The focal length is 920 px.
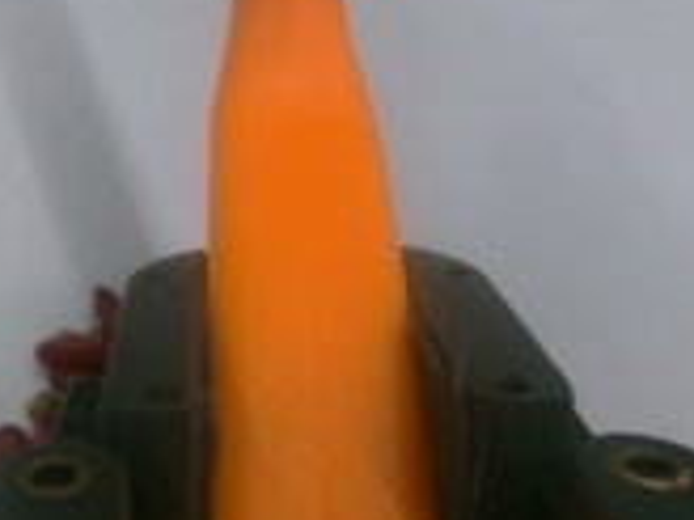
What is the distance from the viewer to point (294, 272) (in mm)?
80

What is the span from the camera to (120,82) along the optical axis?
0.201 meters

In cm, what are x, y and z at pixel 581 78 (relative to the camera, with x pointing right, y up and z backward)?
(5.8, 4.5, -24.1)

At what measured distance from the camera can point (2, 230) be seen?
0.171 m

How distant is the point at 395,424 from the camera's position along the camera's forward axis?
0.081 metres

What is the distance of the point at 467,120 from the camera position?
222mm

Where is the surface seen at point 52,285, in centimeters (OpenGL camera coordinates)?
(-5.5, -0.5, -16.8)

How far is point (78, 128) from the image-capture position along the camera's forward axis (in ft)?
0.625

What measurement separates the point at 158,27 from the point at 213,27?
1.3cm

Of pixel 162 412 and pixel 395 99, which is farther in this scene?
pixel 395 99

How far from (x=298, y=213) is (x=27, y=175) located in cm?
11.6

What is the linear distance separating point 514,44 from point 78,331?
0.455 feet

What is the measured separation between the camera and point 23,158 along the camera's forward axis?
182mm

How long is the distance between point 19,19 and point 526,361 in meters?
0.167

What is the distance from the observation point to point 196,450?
0.240 feet

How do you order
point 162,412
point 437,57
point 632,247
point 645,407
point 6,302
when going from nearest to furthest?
1. point 162,412
2. point 6,302
3. point 645,407
4. point 632,247
5. point 437,57

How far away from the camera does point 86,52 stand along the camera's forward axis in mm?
204

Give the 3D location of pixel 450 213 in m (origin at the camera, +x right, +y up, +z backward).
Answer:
(0.021, 0.010, -0.204)

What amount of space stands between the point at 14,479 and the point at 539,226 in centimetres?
15.8

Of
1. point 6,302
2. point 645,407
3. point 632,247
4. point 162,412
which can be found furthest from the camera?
point 632,247

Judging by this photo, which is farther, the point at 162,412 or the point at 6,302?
the point at 6,302

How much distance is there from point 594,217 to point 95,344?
11.6 cm

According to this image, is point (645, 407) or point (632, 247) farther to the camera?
point (632, 247)
